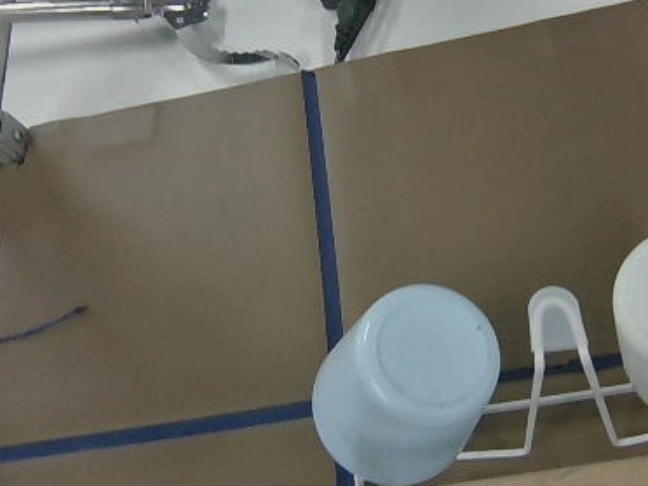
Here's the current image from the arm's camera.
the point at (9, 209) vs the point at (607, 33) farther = the point at (9, 209)
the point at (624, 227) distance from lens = 460 millimetres
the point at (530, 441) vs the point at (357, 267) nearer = the point at (530, 441)
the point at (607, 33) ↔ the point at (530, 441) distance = 266 millimetres
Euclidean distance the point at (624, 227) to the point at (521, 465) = 149 millimetres
